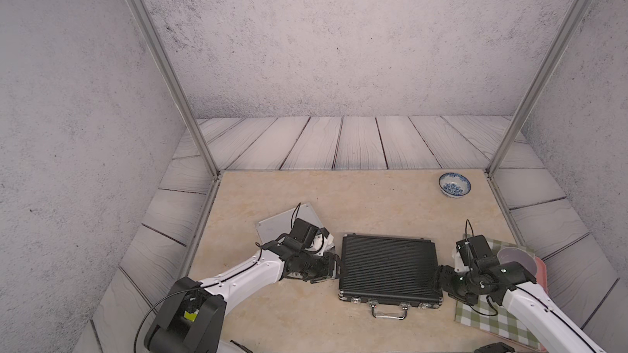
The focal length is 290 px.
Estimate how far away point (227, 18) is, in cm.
82.8
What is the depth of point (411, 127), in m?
1.113
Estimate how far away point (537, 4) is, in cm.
80.4
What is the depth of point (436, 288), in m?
0.729
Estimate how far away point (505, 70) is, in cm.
94.3
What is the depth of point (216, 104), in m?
1.035
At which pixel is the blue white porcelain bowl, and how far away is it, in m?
(455, 186), 1.157 m
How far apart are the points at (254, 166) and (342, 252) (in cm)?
58.1
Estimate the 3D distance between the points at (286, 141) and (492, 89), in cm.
75.9
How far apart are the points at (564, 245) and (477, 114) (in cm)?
51.2
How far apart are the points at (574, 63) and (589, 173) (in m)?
0.317
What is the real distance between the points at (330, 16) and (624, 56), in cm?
72.8
